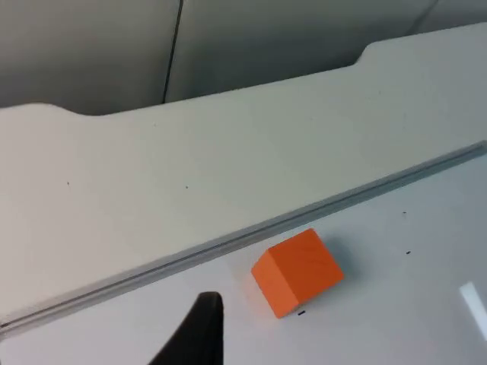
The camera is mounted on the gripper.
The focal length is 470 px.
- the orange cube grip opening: 0.069 m
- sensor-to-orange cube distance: 0.377 m
